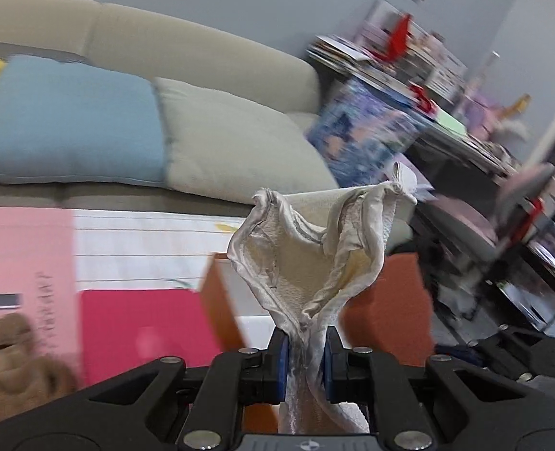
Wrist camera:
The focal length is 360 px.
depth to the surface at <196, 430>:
2.4 inches
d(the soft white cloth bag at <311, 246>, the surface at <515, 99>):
91.5 inches
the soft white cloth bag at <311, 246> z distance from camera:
5.6 inches
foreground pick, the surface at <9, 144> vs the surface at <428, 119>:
the surface at <9, 144>
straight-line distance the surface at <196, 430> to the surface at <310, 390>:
2.7 inches
